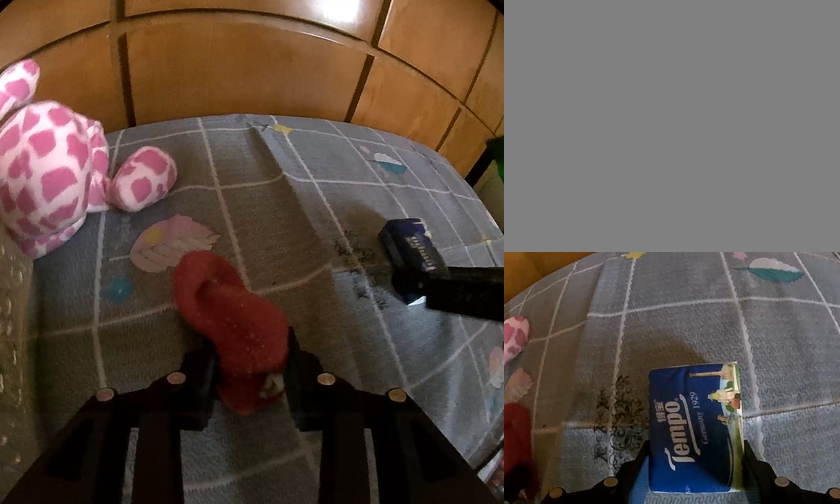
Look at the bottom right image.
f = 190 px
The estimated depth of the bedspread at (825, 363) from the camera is 0.136 meters.
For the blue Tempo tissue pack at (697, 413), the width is 0.050 meters.
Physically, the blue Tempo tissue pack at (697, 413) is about 0.071 meters in length.
